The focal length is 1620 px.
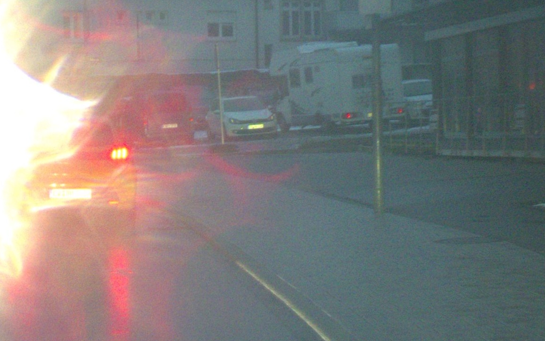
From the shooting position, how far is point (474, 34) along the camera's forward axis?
38.5 m

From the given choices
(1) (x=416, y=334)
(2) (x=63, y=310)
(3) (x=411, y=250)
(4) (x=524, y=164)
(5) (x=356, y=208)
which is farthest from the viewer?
(4) (x=524, y=164)

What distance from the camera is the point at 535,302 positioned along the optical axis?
11906mm

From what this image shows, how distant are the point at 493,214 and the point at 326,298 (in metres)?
8.14

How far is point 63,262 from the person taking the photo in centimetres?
1913

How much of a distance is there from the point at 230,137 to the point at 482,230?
1337 inches

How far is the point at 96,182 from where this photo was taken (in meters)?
19.2

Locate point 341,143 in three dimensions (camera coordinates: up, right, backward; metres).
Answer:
(0.74, 1.93, -45.26)

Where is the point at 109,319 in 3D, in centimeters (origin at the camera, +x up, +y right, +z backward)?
(-176, -194, -1921)

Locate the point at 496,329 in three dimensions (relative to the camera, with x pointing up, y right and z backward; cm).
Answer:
(-103, 145, -1058)

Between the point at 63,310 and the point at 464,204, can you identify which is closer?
the point at 63,310

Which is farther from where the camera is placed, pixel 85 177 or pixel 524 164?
pixel 524 164

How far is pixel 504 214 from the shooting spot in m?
19.8

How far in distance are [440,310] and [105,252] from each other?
27.3ft

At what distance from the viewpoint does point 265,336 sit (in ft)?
35.0

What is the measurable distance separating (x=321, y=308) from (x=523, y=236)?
5.75 metres

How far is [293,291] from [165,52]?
203 feet

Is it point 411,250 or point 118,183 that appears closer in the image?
point 411,250

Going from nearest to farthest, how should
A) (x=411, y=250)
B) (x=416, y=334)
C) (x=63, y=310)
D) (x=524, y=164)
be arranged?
1. (x=416, y=334)
2. (x=411, y=250)
3. (x=63, y=310)
4. (x=524, y=164)

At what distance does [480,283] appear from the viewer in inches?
517

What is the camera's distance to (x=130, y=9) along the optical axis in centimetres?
7395

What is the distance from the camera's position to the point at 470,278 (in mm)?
13502

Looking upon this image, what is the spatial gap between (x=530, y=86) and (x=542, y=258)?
20813 millimetres
